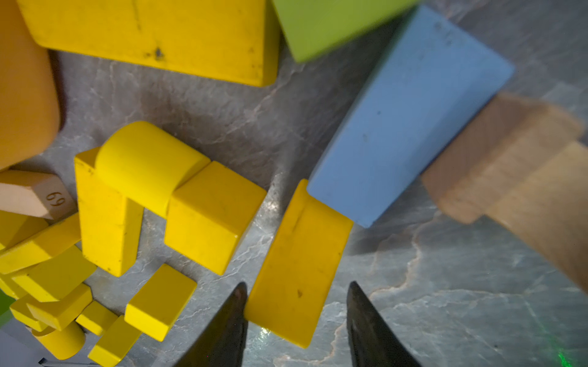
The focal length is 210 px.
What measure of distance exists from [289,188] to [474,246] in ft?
0.280

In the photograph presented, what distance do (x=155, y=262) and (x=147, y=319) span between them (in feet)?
0.120

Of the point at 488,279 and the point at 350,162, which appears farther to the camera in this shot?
the point at 488,279

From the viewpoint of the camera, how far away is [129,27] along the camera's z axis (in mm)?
67

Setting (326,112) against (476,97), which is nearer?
(476,97)

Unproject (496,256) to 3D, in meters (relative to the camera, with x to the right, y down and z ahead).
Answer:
(0.089, 0.032, 0.091)

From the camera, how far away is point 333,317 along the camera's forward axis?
13.7 cm

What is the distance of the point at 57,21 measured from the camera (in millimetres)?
71

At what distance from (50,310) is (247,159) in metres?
0.246

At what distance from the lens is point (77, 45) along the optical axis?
0.241ft

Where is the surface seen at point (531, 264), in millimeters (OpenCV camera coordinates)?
(102, 35, 89)

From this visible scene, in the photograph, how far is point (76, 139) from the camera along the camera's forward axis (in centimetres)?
11.7

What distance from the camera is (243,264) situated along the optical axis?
133 mm

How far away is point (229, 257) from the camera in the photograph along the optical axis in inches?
3.35

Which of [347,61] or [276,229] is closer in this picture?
[347,61]

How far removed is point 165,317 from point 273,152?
12.8 centimetres

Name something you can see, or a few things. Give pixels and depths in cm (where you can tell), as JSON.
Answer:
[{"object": "tan block", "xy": [509, 165], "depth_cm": 4.7}, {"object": "flat yellow block", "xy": [299, 264], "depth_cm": 7.8}, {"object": "green block", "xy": [330, 25]}, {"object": "blue block", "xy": [410, 114], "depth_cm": 6.0}]

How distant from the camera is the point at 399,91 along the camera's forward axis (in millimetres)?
58
